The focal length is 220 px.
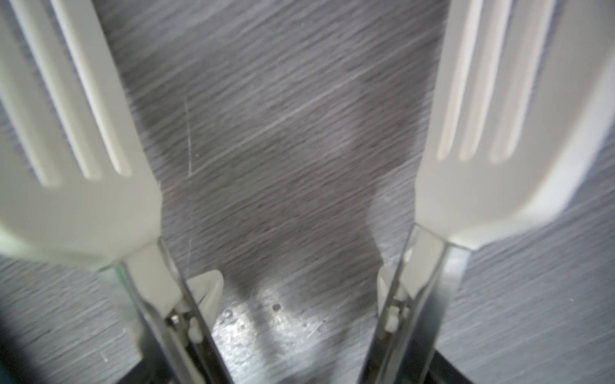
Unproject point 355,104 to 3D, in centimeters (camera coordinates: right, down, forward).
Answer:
(2.3, -3.2, 8.2)

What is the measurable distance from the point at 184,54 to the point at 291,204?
0.211ft

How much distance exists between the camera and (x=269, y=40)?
0.253ft

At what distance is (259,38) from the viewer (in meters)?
0.077

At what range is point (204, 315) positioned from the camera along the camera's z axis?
0.074 metres

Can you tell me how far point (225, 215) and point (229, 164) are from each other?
0.77 inches

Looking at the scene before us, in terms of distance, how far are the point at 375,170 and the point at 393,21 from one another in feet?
0.164

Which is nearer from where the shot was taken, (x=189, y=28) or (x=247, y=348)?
(x=189, y=28)

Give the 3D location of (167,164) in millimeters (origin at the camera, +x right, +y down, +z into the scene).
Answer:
(-49, -11, 84)

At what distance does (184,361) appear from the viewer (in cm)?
6.2

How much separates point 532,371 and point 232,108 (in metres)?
0.182

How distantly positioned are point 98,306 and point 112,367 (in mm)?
30

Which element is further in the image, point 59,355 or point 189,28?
point 59,355

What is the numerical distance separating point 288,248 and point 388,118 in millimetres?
63

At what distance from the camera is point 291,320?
98 millimetres

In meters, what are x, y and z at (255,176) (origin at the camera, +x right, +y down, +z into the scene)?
(-0.015, -0.007, 0.086)

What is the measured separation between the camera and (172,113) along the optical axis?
8.1 cm

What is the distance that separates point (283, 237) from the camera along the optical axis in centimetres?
9.1

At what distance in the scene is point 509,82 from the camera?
0.046 m

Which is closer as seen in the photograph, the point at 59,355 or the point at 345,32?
the point at 345,32

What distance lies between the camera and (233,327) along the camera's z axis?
98mm
